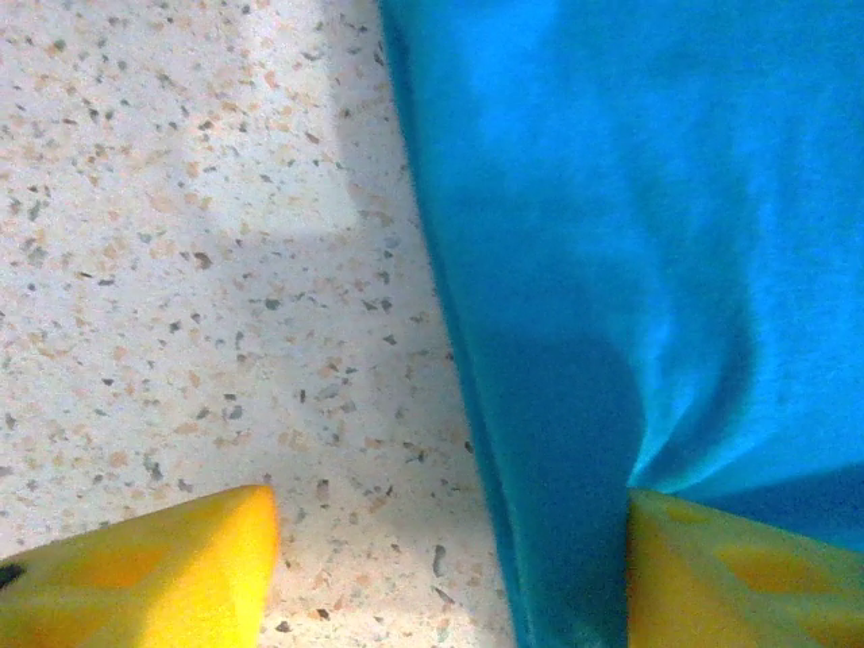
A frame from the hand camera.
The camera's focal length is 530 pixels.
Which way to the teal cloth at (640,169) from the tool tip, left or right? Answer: right
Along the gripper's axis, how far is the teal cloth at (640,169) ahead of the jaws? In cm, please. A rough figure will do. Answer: 5 cm
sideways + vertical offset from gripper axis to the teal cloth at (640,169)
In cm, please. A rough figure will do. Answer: right: 4 cm; up: 5 cm
